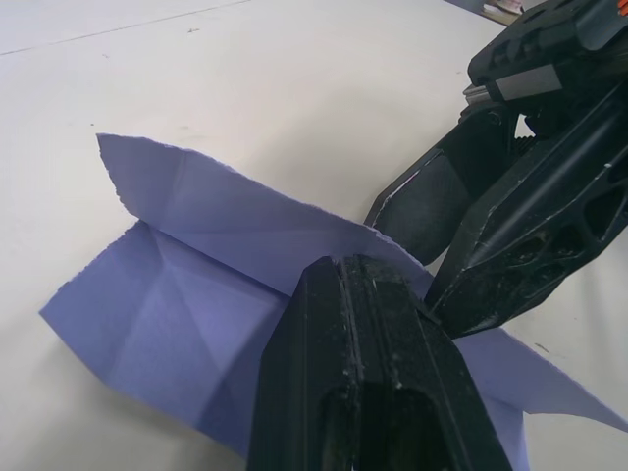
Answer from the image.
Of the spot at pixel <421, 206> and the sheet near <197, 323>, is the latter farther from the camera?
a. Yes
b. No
b.

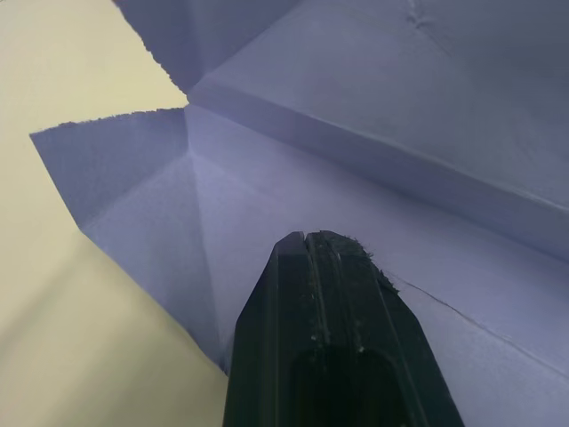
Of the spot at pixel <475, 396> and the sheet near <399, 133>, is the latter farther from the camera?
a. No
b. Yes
b.

